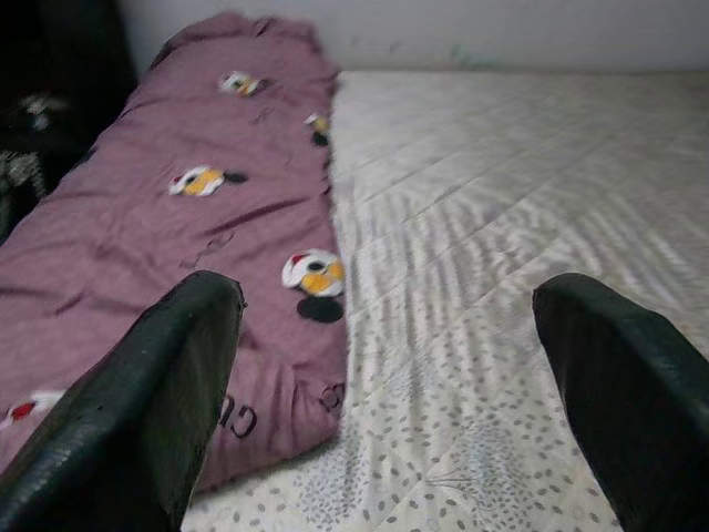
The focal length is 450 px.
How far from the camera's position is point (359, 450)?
431 millimetres

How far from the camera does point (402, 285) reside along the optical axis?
0.615 m

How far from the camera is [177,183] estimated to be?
79.3 cm

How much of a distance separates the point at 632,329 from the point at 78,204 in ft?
2.756

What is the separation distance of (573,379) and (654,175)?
96.9cm

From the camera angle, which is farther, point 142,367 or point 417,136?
point 417,136

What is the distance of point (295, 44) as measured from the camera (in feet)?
4.116

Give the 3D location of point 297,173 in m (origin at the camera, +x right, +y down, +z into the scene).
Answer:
(-0.101, -0.158, 0.820)

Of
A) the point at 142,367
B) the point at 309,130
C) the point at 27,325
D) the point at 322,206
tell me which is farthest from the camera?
the point at 309,130

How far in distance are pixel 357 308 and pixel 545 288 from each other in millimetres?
483

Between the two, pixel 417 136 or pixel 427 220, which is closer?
pixel 427 220

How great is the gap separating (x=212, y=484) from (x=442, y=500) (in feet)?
0.649

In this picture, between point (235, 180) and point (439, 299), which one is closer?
point (439, 299)

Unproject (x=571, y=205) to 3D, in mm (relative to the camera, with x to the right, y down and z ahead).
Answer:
(376, -96, 781)

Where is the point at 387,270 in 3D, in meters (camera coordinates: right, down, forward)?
(0.047, 0.014, 0.638)

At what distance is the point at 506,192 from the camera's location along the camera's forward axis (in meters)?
0.814

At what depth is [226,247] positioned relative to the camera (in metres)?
0.637

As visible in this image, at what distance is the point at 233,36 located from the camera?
127.0 cm

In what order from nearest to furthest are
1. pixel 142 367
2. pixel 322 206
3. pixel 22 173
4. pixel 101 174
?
pixel 142 367 < pixel 322 206 < pixel 101 174 < pixel 22 173

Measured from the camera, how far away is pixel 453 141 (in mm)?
989

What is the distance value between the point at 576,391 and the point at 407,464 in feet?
1.217

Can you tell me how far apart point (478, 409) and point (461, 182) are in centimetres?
48.8

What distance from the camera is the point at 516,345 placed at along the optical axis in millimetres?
531
